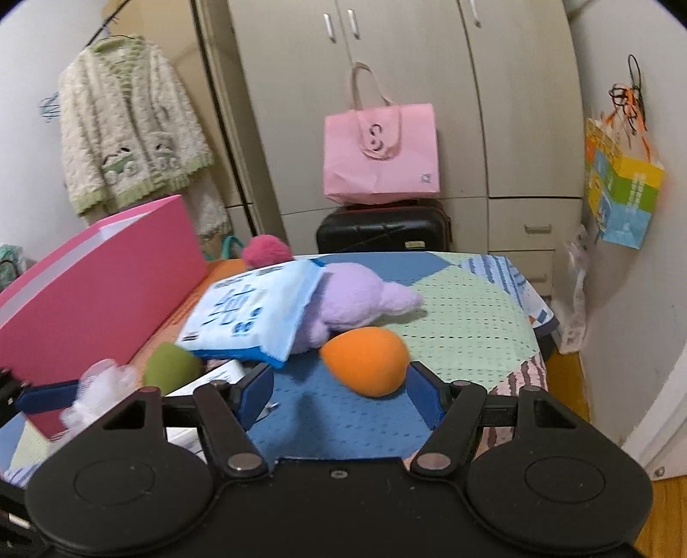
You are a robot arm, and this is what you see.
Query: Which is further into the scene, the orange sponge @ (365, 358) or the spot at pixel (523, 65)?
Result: The spot at pixel (523, 65).
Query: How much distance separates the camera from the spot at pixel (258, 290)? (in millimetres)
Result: 217 mm.
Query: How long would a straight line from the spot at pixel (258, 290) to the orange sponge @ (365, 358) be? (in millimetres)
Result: 93 mm.
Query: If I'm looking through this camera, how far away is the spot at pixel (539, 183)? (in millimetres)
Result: 800 mm.
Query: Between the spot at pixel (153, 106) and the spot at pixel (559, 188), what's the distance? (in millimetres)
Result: 1400 mm.
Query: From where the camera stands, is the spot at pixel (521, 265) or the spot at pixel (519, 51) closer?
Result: The spot at pixel (519, 51).
